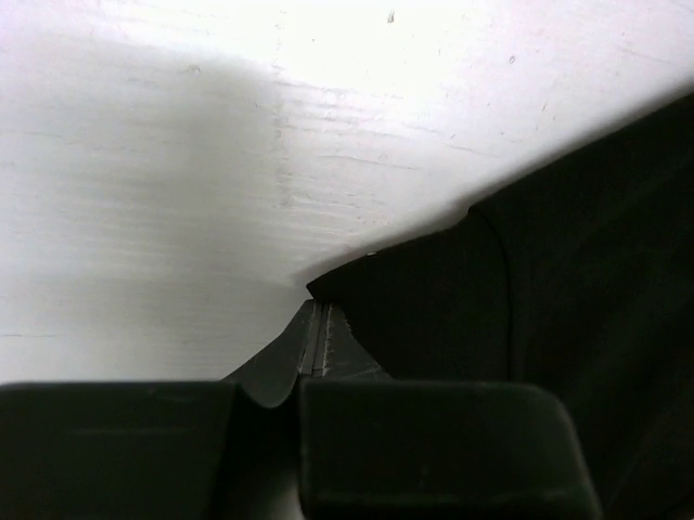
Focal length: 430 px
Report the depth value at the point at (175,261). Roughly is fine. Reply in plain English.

About 14 centimeters from the camera.

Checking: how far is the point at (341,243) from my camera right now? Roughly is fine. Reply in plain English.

Looks like 15 centimeters.

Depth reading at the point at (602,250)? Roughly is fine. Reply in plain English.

Somewhere near 17 centimeters.

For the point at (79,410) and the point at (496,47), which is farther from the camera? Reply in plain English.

The point at (496,47) sits farther back.

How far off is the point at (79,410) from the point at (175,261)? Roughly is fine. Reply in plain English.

~11 centimeters

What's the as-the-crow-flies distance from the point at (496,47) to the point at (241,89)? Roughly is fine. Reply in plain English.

Approximately 8 centimeters.

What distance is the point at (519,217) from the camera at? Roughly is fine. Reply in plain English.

15 centimeters or so.

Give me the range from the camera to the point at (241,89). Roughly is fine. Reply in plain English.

It's roughly 12 centimeters from the lens.

